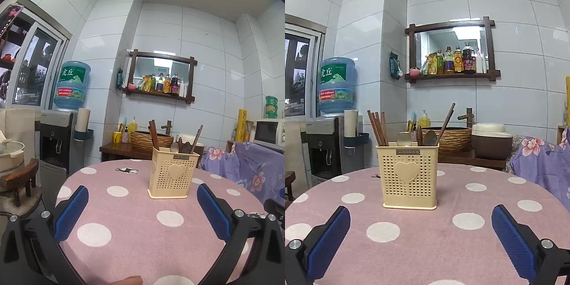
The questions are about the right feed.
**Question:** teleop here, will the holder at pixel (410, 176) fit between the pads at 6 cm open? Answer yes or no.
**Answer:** no

